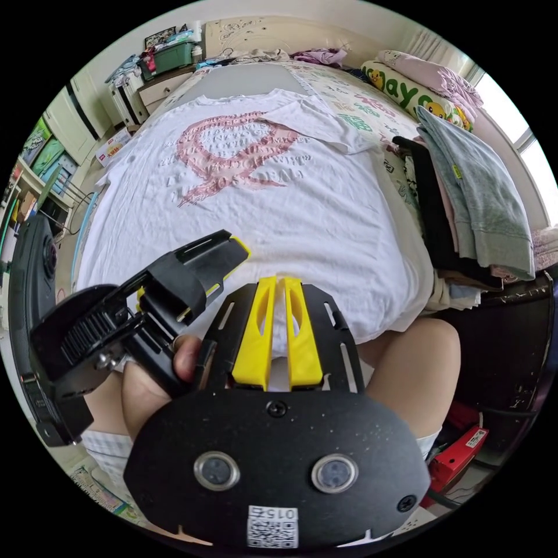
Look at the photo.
**Between the surface at (182,187) and the surface at (323,250), what's the distance in cm? Just the number.**
22.7

**Does the surface at (412,231) or the surface at (182,187) sit farther from the camera?**
surface at (412,231)

**camera to the surface at (403,303) distance pls
Use cm. Just the number.**
21.2

**Assess if the surface at (352,149) is at a larger distance from the camera than the surface at (362,332). True or false?**
True

